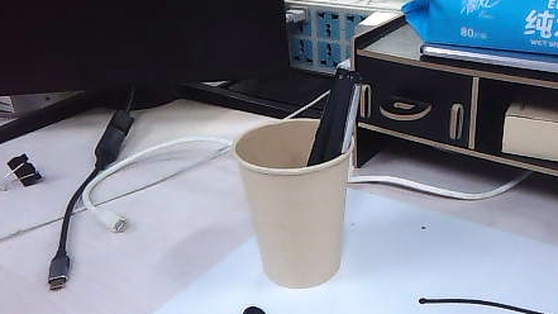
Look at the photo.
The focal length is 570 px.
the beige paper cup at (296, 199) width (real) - 6 centimetres
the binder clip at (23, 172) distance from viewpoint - 51 centimetres
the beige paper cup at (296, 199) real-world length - 11 centimetres
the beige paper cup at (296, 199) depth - 34 centimetres
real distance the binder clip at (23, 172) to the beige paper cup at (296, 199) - 30 centimetres
